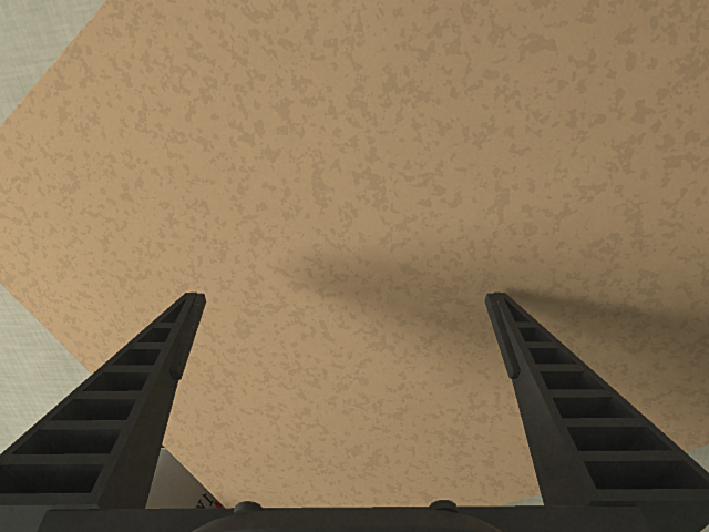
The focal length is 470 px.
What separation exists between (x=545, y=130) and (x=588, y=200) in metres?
0.025

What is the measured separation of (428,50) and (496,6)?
20 millimetres

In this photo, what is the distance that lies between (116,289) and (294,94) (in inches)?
4.30

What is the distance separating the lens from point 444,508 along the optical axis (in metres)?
0.081

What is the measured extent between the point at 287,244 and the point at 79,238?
3.33 inches

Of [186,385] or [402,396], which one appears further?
[186,385]

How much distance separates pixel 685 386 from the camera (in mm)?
160

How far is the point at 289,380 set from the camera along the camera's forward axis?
193mm

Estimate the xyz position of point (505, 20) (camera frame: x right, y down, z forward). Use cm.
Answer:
(4.0, -6.5, 12.4)

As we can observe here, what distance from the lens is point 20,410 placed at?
27.6cm

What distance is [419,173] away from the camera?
146mm

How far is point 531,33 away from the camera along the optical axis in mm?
125

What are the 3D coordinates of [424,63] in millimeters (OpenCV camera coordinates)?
(20, -57, 133)

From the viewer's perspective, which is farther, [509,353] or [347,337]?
[347,337]

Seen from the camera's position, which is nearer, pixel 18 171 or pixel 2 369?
pixel 18 171

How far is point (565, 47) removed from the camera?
124 millimetres

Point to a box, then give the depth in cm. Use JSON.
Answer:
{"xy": [371, 225], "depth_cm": 15.7}

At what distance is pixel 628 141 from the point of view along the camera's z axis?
131 mm
